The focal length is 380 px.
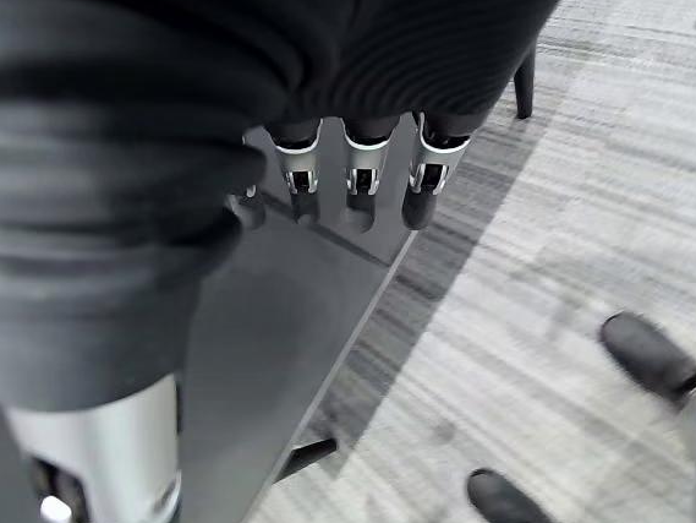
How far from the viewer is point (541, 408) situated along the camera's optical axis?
1.795ft

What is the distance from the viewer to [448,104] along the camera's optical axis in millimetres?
93

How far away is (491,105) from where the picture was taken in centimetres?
10.2

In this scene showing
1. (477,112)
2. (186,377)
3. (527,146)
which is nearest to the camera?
(477,112)

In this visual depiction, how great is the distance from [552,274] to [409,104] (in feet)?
1.873

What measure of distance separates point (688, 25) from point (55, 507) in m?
0.841

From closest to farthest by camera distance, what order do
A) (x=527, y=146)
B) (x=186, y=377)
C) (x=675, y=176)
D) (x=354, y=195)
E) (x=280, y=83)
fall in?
(x=280, y=83) → (x=354, y=195) → (x=186, y=377) → (x=675, y=176) → (x=527, y=146)

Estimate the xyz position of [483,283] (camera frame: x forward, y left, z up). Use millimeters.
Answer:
(617, -213, -36)

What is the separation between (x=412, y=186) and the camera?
0.524 feet

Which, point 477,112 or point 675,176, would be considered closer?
point 477,112

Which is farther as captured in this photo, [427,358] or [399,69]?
[427,358]

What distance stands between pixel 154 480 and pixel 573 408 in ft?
1.972

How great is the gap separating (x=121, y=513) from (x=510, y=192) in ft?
2.167

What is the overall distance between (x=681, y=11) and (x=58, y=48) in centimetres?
83.1

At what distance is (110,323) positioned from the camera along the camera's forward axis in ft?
0.163

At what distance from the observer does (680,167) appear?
55.1cm

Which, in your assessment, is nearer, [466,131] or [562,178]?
[466,131]

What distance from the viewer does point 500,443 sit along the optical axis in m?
0.556

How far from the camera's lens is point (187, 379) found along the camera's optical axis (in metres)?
0.259

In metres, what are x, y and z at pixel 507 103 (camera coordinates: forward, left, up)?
(0.671, -0.262, 0.260)

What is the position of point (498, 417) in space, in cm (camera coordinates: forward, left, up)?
(56.4, -21.9, -22.7)

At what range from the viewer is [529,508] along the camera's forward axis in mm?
511

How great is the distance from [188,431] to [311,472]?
44.6 cm
